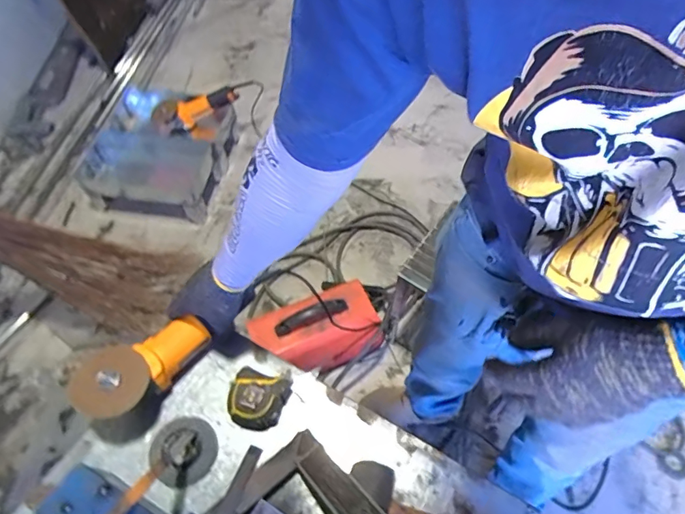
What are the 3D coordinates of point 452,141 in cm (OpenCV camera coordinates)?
(39.7, -41.4, 168.0)

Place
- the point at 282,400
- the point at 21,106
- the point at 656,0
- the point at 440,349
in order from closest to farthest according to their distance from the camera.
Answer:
the point at 656,0, the point at 282,400, the point at 440,349, the point at 21,106

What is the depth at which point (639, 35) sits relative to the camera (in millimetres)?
212

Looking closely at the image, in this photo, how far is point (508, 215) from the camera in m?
0.442

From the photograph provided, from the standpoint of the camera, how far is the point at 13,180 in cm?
167.5

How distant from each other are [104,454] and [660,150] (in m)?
0.727

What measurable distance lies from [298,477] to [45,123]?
184.8 centimetres

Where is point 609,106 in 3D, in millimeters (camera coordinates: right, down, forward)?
(138, -77, 239)

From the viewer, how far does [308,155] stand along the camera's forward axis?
40.4 cm

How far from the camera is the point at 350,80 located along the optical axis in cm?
32.9

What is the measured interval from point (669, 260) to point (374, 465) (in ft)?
1.497

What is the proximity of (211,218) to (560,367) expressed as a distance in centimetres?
134.8

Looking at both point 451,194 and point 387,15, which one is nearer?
point 387,15

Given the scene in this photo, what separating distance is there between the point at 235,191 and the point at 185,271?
339 mm

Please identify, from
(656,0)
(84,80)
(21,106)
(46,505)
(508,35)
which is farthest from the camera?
(84,80)

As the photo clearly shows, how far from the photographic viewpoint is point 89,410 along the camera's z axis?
1.909 feet

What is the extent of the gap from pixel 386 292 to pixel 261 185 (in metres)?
0.909

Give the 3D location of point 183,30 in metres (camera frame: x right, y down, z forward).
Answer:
(-0.726, -1.036, 2.180)

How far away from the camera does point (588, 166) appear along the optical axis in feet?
0.957

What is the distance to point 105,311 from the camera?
129.5 cm

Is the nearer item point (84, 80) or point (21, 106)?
point (21, 106)

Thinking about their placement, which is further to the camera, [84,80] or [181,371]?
[84,80]

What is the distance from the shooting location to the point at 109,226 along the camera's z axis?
1.543 m
